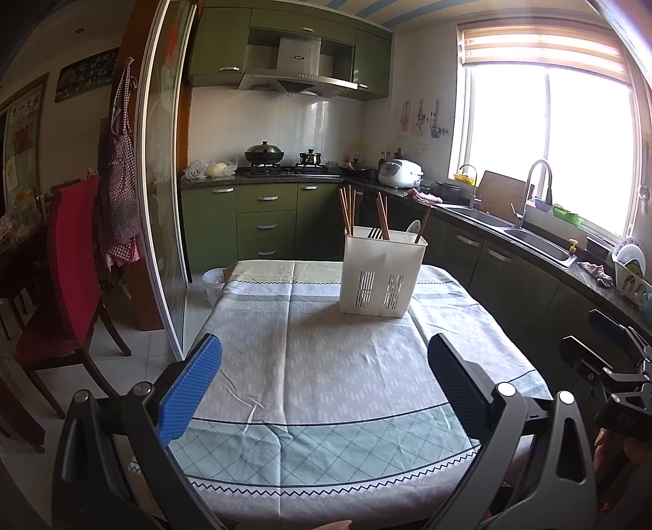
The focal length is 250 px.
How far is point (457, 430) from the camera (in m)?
0.248
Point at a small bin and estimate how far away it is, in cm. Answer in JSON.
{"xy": [379, 269], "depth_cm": 43.4}
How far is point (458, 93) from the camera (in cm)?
135.9
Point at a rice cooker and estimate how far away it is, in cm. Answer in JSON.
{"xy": [397, 173], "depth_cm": 163.8}
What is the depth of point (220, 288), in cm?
149.8
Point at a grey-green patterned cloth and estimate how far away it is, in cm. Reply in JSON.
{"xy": [324, 416], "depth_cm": 27.9}
